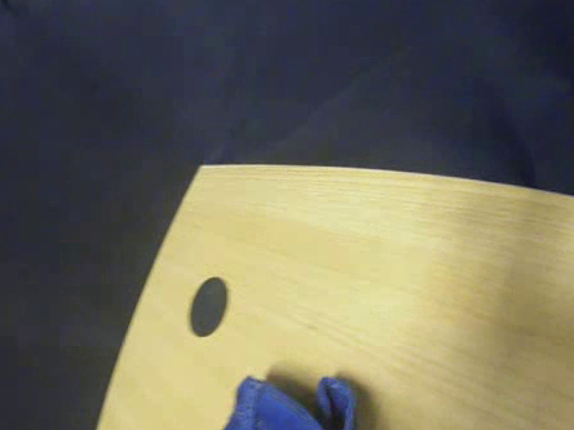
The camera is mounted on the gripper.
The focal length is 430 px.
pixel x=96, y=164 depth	36.2 cm.
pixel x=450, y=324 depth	17.3 cm.
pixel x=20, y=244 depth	31.3 cm.
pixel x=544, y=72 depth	45.9 cm.
